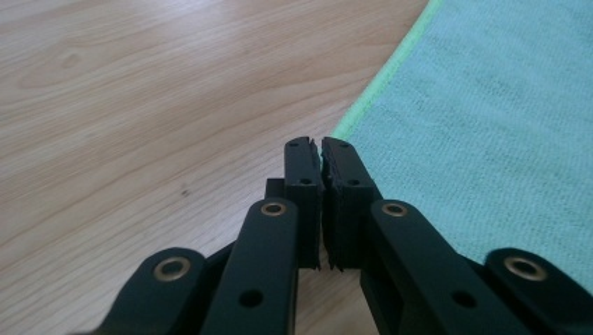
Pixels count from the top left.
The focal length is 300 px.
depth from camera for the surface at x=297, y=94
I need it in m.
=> About 0.147 m
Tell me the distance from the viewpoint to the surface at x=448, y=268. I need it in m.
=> About 0.057 m
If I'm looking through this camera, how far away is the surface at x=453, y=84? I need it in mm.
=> About 153 mm
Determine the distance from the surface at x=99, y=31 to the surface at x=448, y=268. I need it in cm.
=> About 18.6 cm
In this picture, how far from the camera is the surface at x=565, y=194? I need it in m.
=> About 0.131 m
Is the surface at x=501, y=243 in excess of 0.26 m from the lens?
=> Nope
